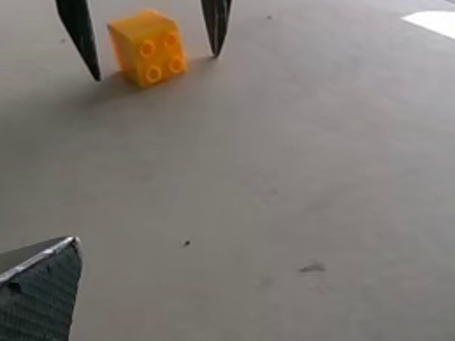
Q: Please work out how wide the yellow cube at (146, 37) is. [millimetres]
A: 39 mm.
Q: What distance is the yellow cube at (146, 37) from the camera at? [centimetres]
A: 38.3 cm.
